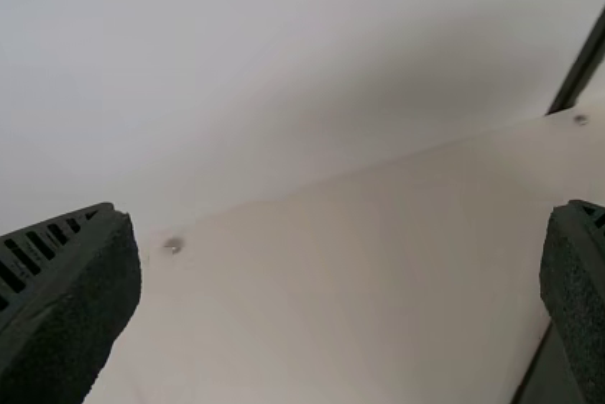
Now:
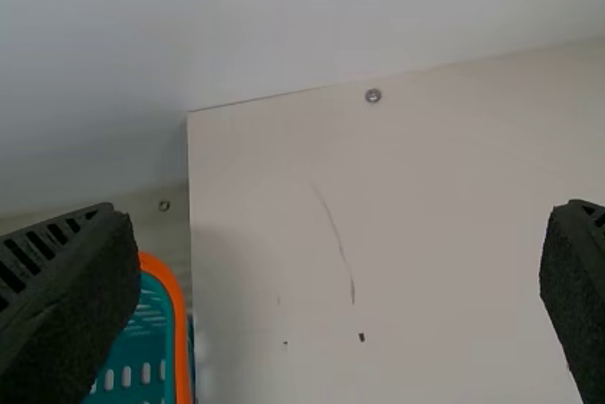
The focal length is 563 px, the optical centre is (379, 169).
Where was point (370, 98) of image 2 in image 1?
[172, 248]
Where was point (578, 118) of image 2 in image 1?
[373, 246]
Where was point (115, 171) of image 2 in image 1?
out of view
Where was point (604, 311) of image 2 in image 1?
on the gripper
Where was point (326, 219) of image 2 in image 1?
[129, 392]
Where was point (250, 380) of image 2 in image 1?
out of view
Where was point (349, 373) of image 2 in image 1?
out of view
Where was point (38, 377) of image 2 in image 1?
on the gripper
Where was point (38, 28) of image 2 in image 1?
out of view
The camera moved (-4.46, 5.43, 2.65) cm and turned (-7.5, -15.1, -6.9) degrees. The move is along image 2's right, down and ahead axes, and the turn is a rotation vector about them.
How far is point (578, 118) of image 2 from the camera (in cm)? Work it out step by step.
Match in image 1: (373, 246)
Lens distortion: small
With the camera's turn undone = (373, 246) rotated by (7.5, 15.1, 6.9) degrees = (519, 181)
Shift in y = 181 - 118 = 63 px
Pixels from centre = 181 - 169 = 12 px
Depth = (focal length * move down - pixels from centre * move ahead) / shift = (563 * 5.43 - 12 * 2.65) / 63 = (3057.09 - 31.8) / 63 = 3025.29 / 63 = 48.0 cm
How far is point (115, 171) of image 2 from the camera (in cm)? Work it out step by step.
Match in image 1: out of view, so can't triangulate
Estimated depth: about 57.5 cm
